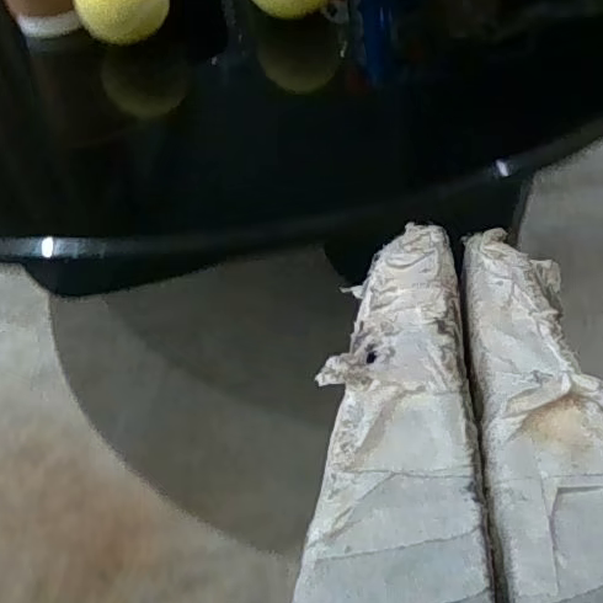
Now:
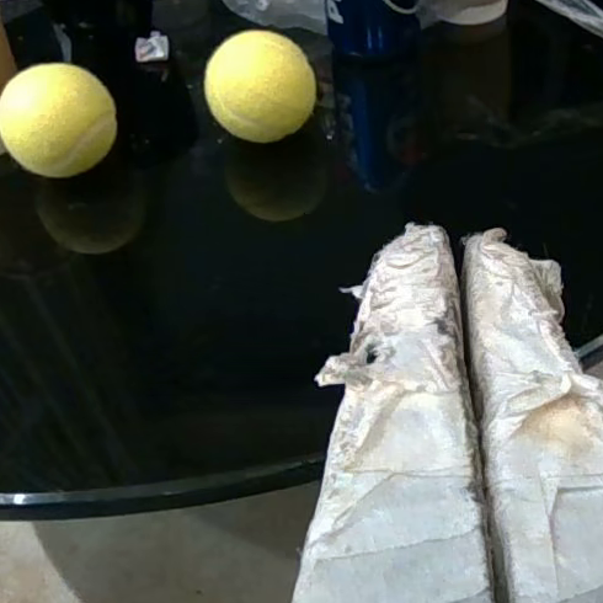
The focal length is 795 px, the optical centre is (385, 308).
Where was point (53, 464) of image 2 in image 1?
[132, 227]
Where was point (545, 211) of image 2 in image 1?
[520, 63]
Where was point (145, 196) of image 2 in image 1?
[193, 58]
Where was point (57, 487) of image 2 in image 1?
[137, 240]
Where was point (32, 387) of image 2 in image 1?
[111, 181]
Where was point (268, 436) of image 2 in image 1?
[299, 207]
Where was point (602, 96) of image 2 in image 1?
out of view
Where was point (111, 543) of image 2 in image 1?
[147, 413]
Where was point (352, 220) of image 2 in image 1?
[363, 71]
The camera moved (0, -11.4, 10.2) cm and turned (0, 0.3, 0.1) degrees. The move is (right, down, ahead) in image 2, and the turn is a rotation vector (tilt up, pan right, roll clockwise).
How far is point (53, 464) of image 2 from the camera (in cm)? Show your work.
Match in image 1: (132, 227)
Lens distortion: small
Corrected for the turn = (132, 227) rotated by (0, -0.3, -0.1) degrees = (127, 227)
Parallax in y = 227 - 464 = -237 px
Pixels from centre = 227 - 308 = -81 px
Depth = (focal length * move down - pixels from centre * move ahead) / parallax = (795 * (-11.4) - (-81) * 10.2) / (-237) = (-9063 - (-826.2)) / (-237) = -8236.8 / (-237) = 34.8 cm
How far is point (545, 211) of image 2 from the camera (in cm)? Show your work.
Match in image 1: (520, 63)
Lens distortion: small
Corrected for the turn = (520, 63) rotated by (0, -0.3, -0.1) degrees = (515, 63)
Parallax in y = 63 - 211 = -148 px
Pixels from centre = 63 - 308 = -245 px
Depth = (focal length * move down - pixels from centre * move ahead) / parallax = (795 * (-11.4) - (-245) * 10.2) / (-148) = (-9063 - (-2499)) / (-148) = -6564 / (-148) = 44.4 cm
